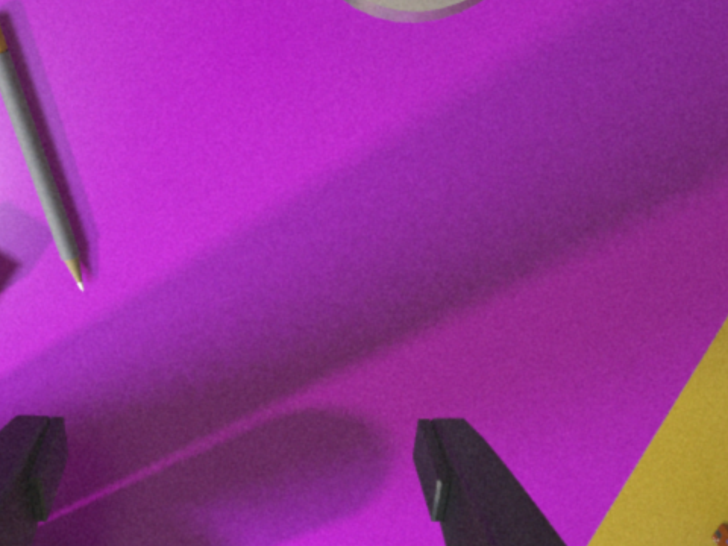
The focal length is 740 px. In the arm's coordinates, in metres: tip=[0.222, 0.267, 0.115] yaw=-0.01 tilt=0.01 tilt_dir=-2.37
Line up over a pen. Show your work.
Pen: pixel (31, 144)
Where the gripper would land: (249, 149)
Gap right in the image ≈ -0.086 m
Gap up in the image ≈ 0.002 m
Image right, in the arm's axes = (cos(yaw), sin(yaw)) = (cos(-0.01), sin(-0.01)) = (1.000, -0.010)
Image up, in the arm's axes = (-sin(yaw), cos(yaw)) = (0.010, 1.000)
Move = gap right × image right + gap up × image up = -0.086 × (1.000, -0.010) + 0.002 × (0.010, 1.000) = (-0.086, 0.003) m
New position = tip + move = (0.222, 0.267) + (-0.086, 0.003) = (0.136, 0.270) m
Length of the move = √((-0.086)² + 0.003²) = 0.086 m
Already lined up (within 0.02 m)? 0.086 ≥ 0.02, so no
